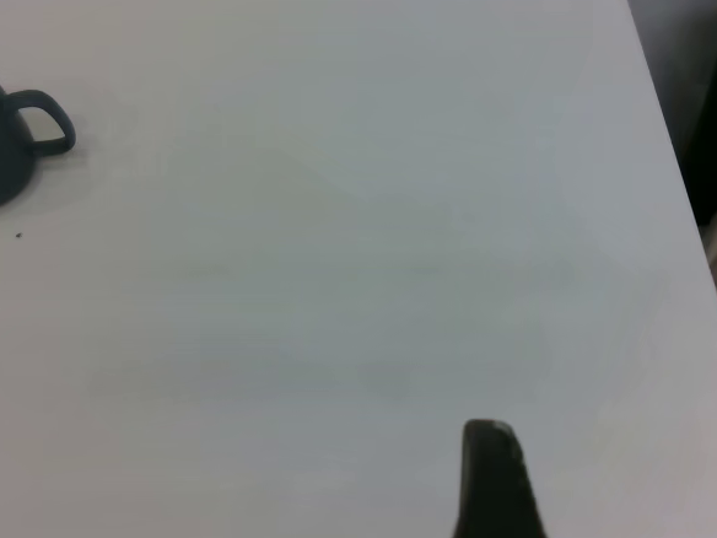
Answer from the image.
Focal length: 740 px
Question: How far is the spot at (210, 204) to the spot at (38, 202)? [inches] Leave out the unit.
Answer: 5.1

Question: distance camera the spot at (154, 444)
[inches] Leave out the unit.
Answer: 18.9

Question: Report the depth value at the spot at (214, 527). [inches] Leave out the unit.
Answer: 17.9

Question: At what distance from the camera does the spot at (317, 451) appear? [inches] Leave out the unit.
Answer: 18.9

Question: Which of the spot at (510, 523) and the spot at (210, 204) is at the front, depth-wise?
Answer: spot at (510, 523)

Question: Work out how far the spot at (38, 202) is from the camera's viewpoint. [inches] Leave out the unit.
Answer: 22.6

